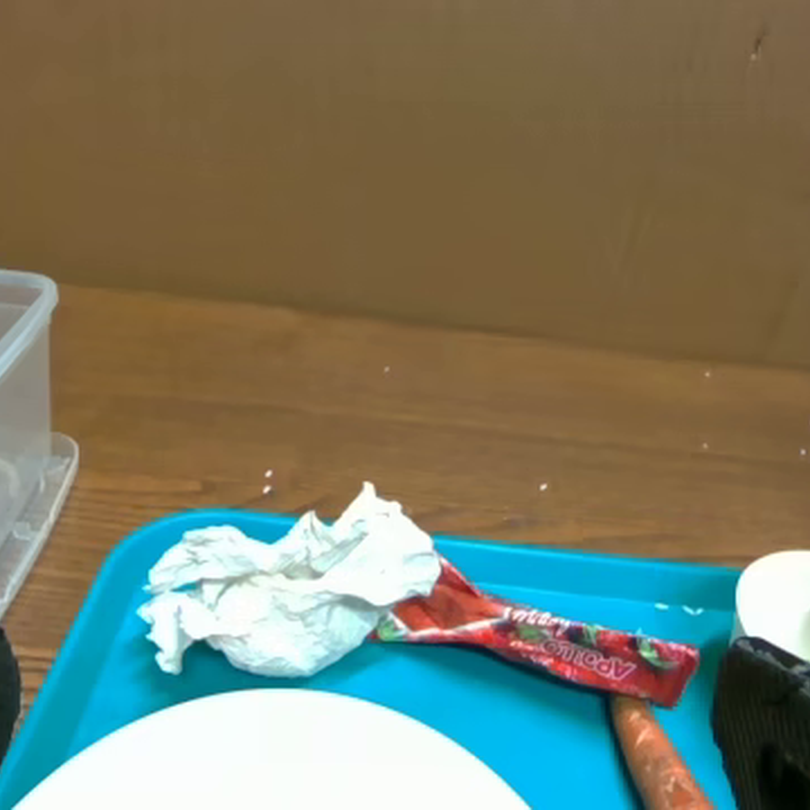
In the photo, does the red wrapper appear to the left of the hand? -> No.
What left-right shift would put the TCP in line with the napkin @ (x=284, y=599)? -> 0.032 m left.
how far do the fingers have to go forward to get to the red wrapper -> 0.141 m.
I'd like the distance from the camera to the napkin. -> 0.275 m.
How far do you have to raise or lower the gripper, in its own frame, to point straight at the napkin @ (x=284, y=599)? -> 0.114 m down.
